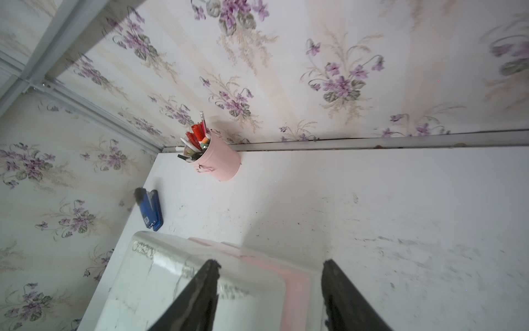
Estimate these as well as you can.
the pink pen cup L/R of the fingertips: Left.
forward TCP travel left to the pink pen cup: 14 inches.
